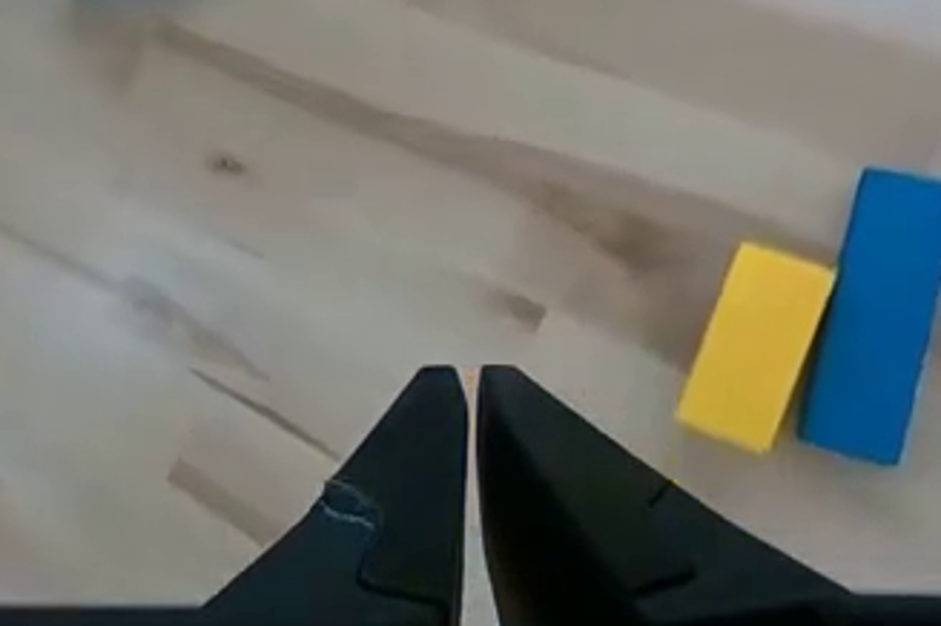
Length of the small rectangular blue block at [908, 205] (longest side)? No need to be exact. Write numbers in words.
Eighty-nine millimetres.
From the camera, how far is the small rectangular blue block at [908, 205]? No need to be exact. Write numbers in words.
Two hundred ninety-one millimetres.
